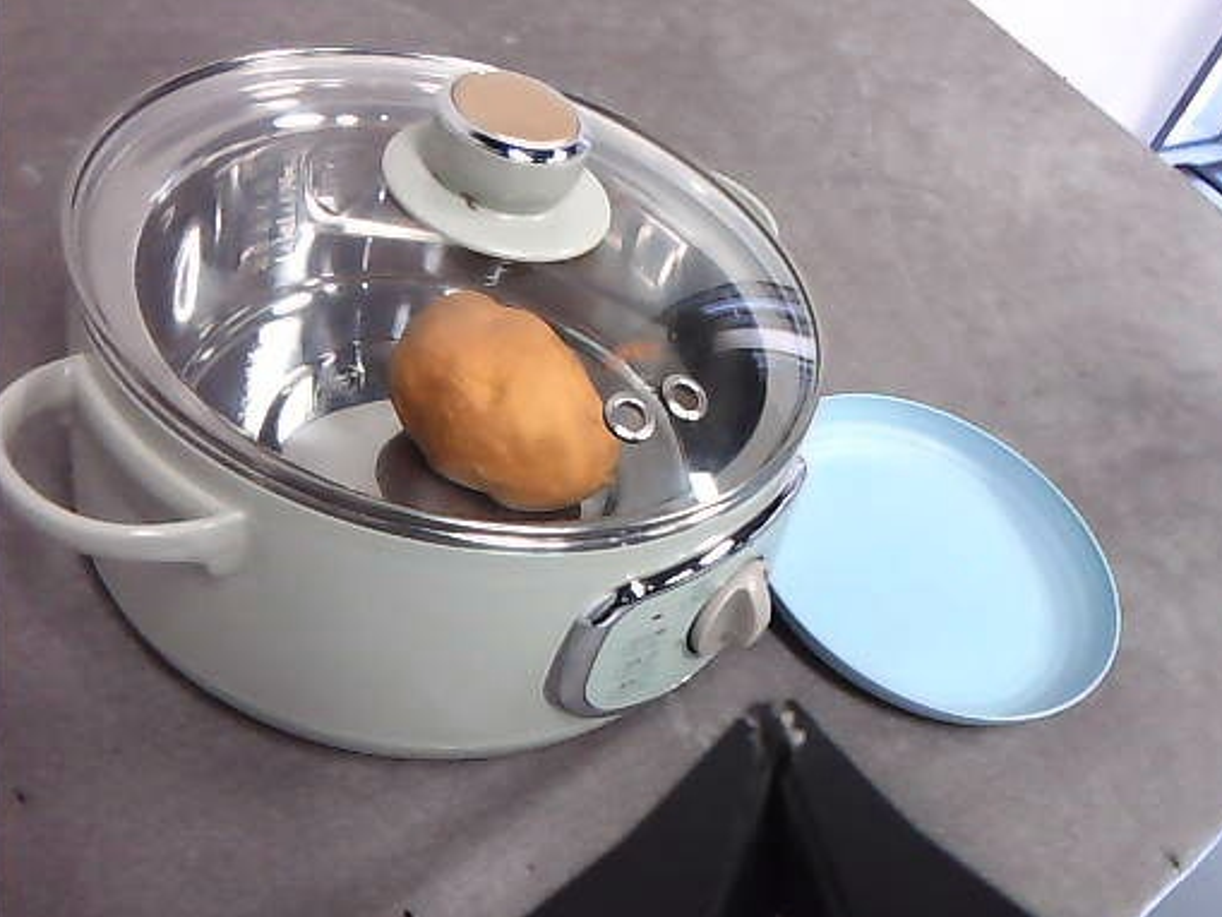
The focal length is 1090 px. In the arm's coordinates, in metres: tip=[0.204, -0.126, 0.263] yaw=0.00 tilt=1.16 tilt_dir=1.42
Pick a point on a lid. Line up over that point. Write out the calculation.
Lid: pixel (447, 301)
Spot straight below the gripper: below the image
Gap right in the image: about -0.077 m
Gap up in the image: about 0.271 m
Image right, in the arm's axes = (cos(yaw), sin(yaw)) = (cos(0.00), sin(0.00)) = (1.000, 0.000)
Image up, in the arm's axes = (-sin(yaw), cos(yaw)) = (0.000, 1.000)
Move = gap right * image right + gap up * image up = -0.077 * (1.000, 0.000) + 0.271 * (0.000, 1.000) = (-0.077, 0.271) m
New position = tip + move = (0.204, -0.126) + (-0.077, 0.271) = (0.127, 0.145) m
Length of the move = sqrt((-0.077)^2 + 0.271^2) = 0.282 m
Lined up before moving (within 0.02 m)? 0.282 >= 0.02, so no
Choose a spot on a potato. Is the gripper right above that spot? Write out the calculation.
Potato: pixel (498, 399)
Spot straight below the gripper: below the image
Gap right in the image: about -0.050 m
Gap up in the image: about 0.221 m
Image right, in the arm's axes = (cos(yaw), sin(yaw)) = (cos(0.00), sin(0.00)) = (1.000, 0.000)
Image up, in the arm's axes = (-sin(yaw), cos(yaw)) = (0.000, 1.000)
Move = gap right * image right + gap up * image up = -0.050 * (1.000, 0.000) + 0.221 * (0.000, 1.000) = (-0.050, 0.221) m
New position = tip + move = (0.204, -0.126) + (-0.050, 0.221) = (0.154, 0.095) m
Length of the move = sqrt((-0.050)^2 + 0.221^2) = 0.227 m
Lined up (within 0.02 m)? 0.227 >= 0.02, so no
